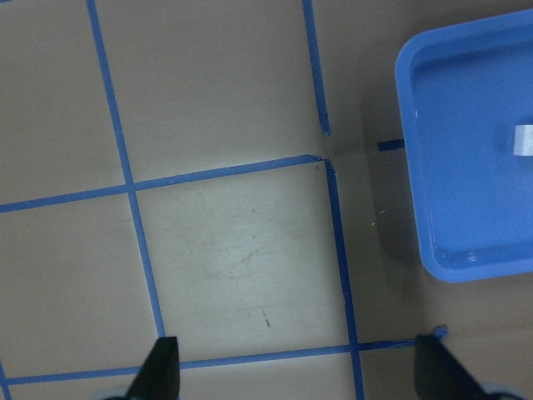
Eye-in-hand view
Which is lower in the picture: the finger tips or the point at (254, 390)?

In the picture, the point at (254, 390) appears lower than the finger tips.

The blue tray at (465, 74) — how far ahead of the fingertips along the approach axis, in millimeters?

The blue tray at (465, 74) is 276 millimeters ahead.

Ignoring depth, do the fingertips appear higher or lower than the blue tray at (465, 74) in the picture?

In the picture, the fingertips appear lower than the blue tray at (465, 74).

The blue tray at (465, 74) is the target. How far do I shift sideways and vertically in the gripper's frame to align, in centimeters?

The gripper should go 19.6 centimeters right and 16.4 centimeters up.

